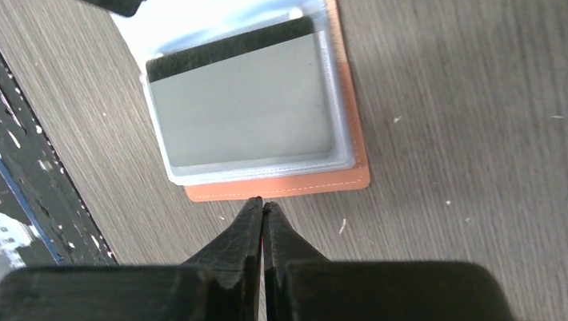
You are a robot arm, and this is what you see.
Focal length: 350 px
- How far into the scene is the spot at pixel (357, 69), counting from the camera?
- Approx. 147 millimetres.
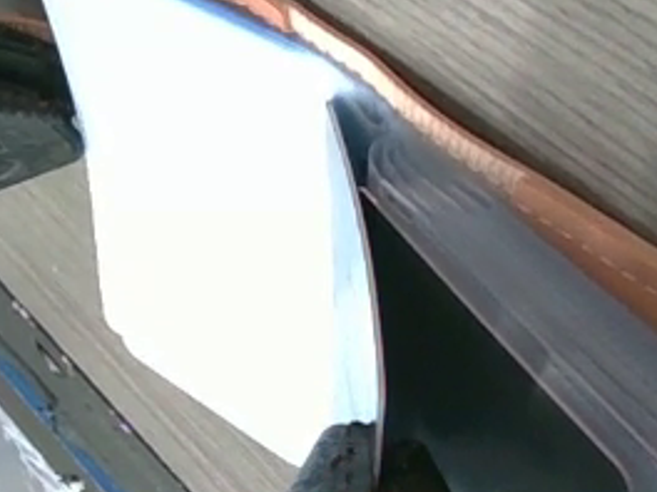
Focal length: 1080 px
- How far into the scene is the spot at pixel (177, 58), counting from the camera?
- Approx. 169 millimetres.
